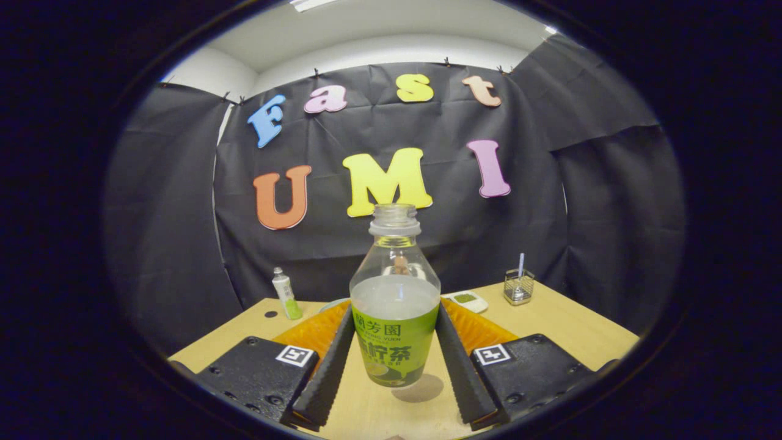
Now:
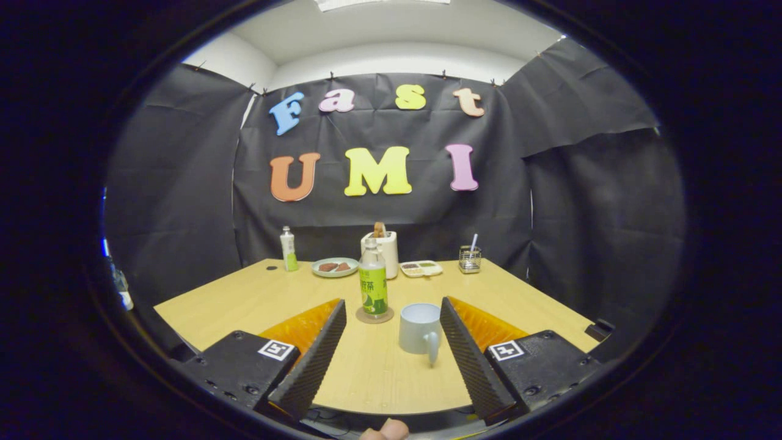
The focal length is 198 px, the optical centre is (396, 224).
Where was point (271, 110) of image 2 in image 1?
[249, 119]
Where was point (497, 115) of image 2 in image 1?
[515, 105]
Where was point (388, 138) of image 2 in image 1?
[394, 139]
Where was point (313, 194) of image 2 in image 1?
[309, 218]
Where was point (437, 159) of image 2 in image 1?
[458, 160]
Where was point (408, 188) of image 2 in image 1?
[428, 200]
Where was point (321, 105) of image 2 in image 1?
[307, 106]
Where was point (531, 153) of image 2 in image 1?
[561, 145]
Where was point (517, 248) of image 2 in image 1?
[555, 256]
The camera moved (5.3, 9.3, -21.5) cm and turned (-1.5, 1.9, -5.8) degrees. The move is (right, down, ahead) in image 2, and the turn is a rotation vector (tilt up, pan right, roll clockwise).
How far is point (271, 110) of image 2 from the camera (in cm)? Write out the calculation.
In image 1: (249, 119)
Lens distortion: too large to triangulate
Estimated depth: about 88.6 cm
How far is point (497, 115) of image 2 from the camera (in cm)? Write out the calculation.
In image 1: (515, 105)
Lens distortion: too large to triangulate
Estimated depth: about 96.4 cm
